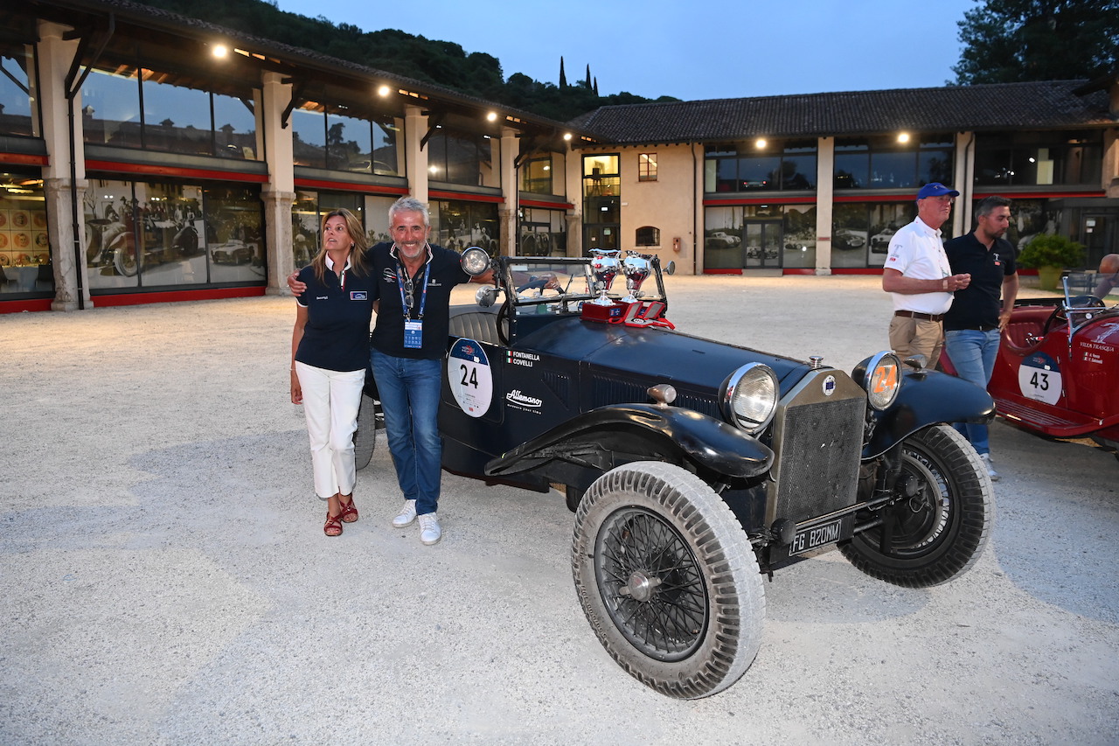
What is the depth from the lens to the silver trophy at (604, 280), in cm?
457.4
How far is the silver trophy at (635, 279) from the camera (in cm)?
455.5
